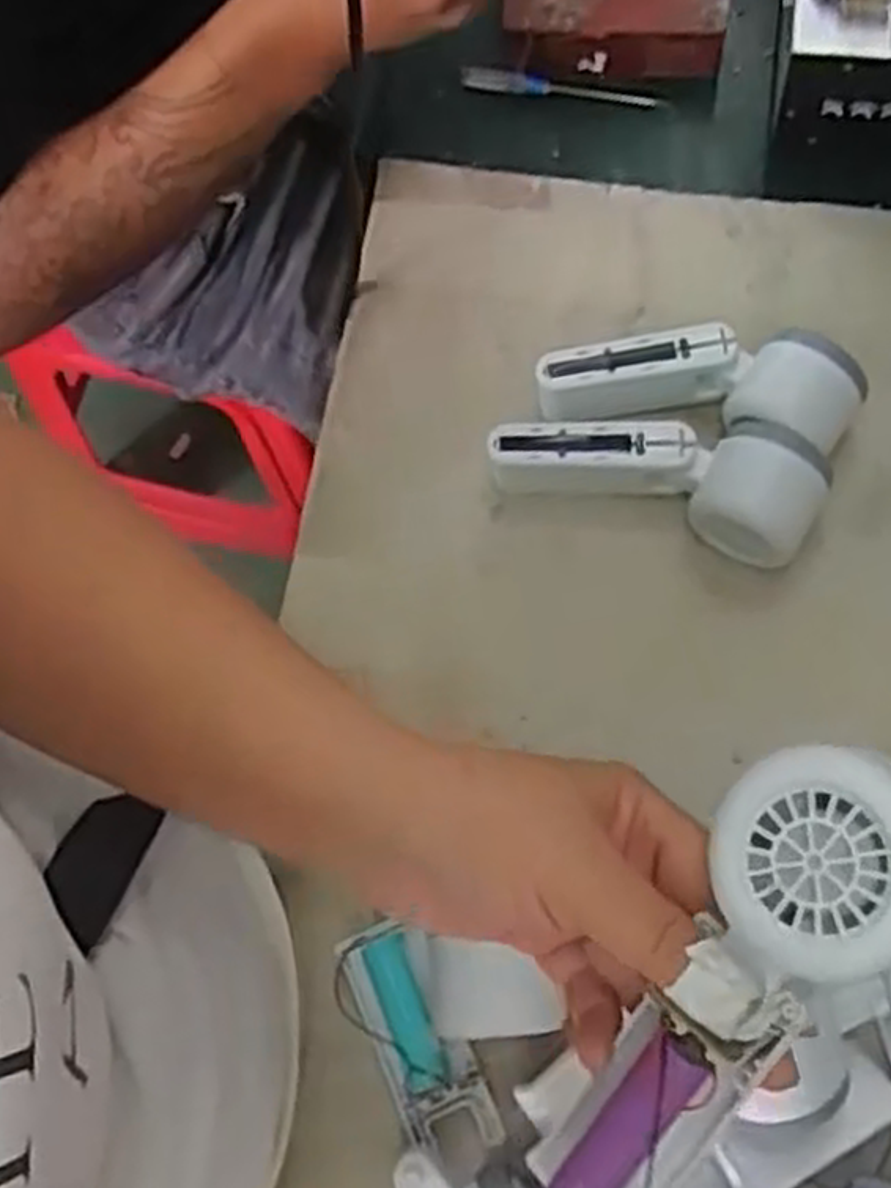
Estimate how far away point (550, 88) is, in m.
0.700
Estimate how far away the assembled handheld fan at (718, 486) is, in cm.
59.6
